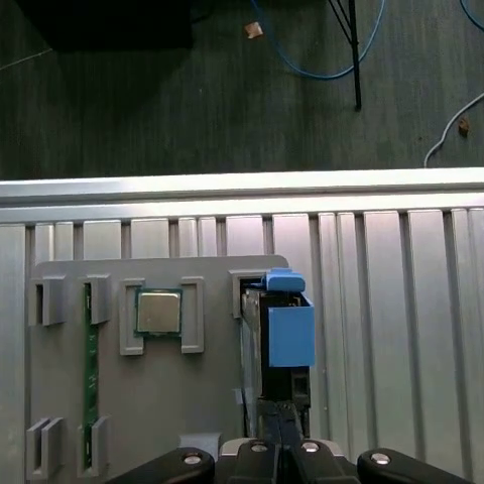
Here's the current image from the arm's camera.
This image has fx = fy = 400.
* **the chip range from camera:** 0.306 m
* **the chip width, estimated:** 0.033 m
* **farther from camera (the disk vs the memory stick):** the memory stick
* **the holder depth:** 0.311 m
